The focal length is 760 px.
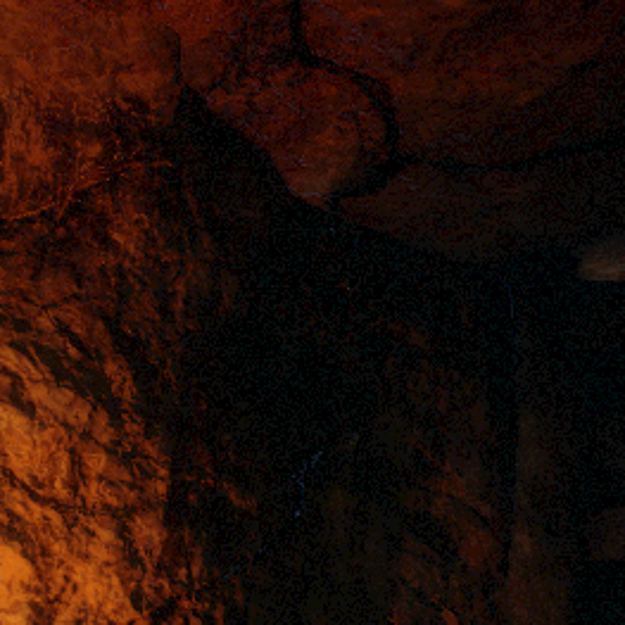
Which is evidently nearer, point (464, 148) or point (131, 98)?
point (131, 98)

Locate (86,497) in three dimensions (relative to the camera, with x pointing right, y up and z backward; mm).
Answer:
(-1081, -879, -3475)

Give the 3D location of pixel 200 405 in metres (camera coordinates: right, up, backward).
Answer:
(-0.59, -0.47, -3.87)

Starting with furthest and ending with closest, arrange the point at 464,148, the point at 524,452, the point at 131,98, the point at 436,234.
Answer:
the point at 436,234, the point at 524,452, the point at 464,148, the point at 131,98

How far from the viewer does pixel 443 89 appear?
11.0 feet

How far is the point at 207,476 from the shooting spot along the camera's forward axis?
12.3ft

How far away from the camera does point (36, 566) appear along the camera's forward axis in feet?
11.0

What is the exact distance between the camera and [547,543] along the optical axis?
4.12m

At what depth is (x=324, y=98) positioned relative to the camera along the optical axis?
11.6ft

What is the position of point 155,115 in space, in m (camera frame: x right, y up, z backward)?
(-0.76, 0.94, -3.51)

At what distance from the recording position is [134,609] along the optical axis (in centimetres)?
342

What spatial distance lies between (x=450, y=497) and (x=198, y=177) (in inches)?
91.4

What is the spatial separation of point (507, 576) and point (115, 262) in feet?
8.59

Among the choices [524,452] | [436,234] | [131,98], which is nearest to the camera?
[131,98]

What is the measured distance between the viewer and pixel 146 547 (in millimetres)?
3525

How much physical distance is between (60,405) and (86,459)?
29 centimetres

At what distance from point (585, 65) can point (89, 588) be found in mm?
3031

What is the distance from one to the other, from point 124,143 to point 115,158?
0.08 meters

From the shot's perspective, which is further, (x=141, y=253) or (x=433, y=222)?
(x=433, y=222)

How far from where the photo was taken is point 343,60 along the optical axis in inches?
129

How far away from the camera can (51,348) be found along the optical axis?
350cm

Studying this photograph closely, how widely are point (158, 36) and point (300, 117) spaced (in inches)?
32.1

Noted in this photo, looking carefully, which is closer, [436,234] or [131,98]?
[131,98]
